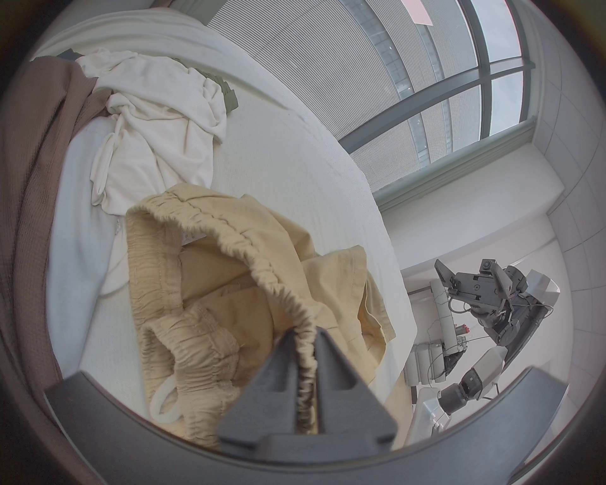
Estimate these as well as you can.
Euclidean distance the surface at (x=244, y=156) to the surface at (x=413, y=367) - 274.3 cm
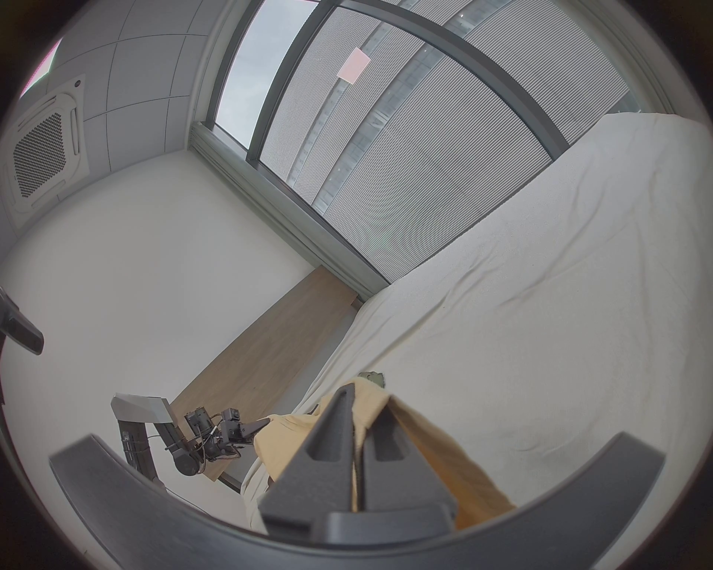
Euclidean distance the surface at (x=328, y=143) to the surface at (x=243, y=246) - 95.4 cm
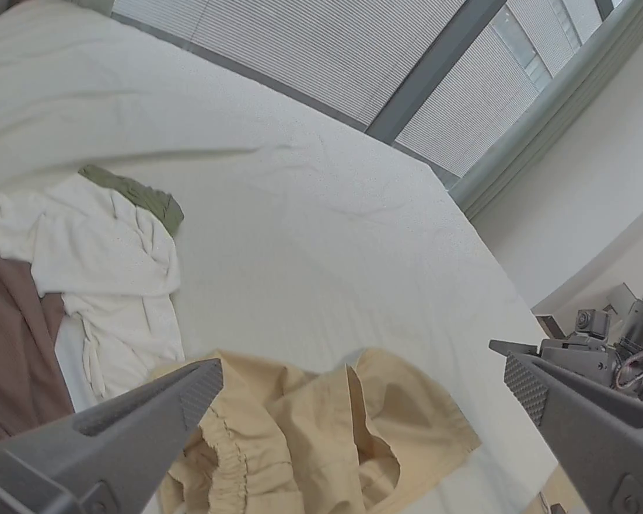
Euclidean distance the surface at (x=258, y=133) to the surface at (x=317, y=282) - 46.7 cm
